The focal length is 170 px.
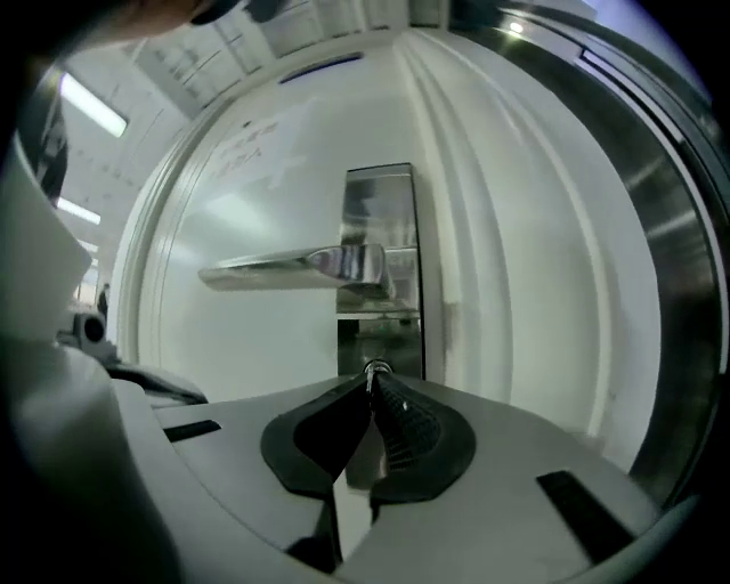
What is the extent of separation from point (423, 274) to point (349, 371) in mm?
97

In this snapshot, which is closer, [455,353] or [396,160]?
[455,353]

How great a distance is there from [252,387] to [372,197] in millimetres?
232

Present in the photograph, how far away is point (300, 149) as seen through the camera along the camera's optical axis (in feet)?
0.650

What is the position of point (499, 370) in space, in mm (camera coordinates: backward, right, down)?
(-83, 78, 48)

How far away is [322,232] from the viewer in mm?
163

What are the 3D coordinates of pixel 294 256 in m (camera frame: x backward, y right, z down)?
(-0.080, -0.036, -0.017)

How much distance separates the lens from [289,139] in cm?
21.0

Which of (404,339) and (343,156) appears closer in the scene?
(404,339)

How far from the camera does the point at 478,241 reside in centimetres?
9.9

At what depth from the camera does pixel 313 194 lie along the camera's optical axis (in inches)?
6.90

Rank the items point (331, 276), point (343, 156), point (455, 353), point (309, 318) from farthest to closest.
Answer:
point (343, 156)
point (309, 318)
point (455, 353)
point (331, 276)

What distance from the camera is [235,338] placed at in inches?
6.51

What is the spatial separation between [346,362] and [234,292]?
16.1cm

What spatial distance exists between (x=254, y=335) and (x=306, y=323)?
6.7 cm

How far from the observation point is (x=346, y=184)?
0.545 ft

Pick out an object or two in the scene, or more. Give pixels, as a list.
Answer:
- key (372, 371)

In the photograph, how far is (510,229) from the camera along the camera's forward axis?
0.091 meters
